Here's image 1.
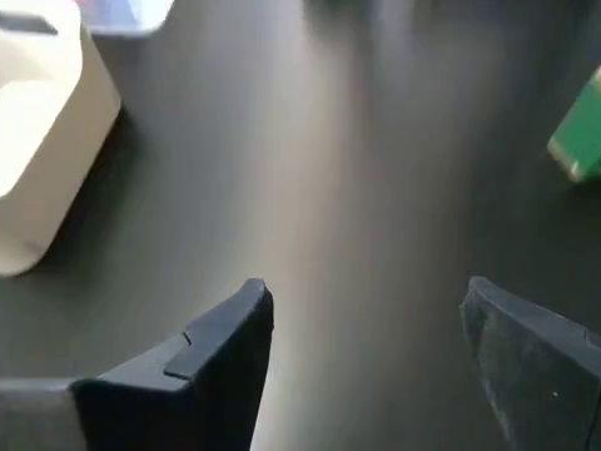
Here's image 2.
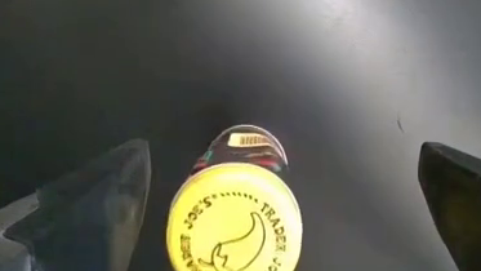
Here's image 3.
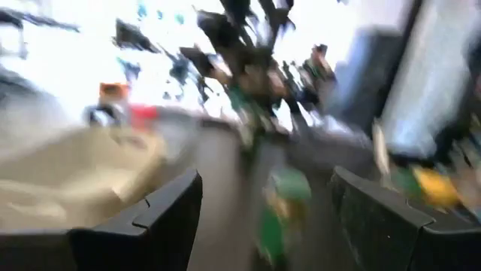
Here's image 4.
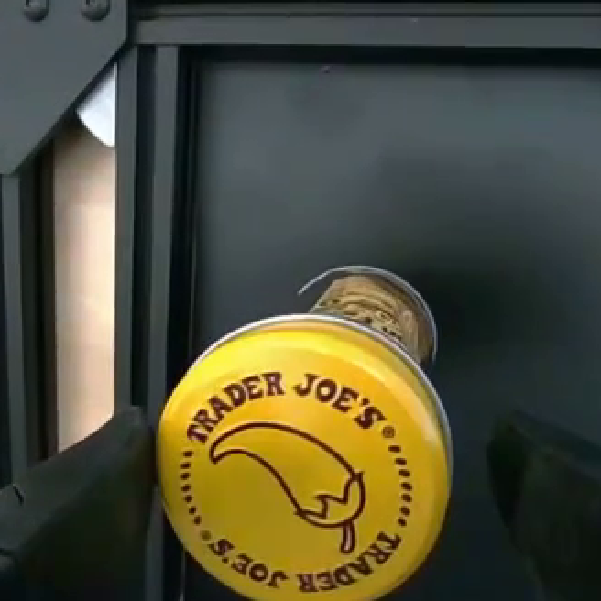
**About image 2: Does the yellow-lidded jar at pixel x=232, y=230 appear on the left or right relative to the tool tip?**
From what I can see, left.

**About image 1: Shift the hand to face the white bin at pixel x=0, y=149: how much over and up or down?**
Just 28.8 cm left and 0.3 cm up.

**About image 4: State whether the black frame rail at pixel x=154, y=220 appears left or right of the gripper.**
Easy: left.

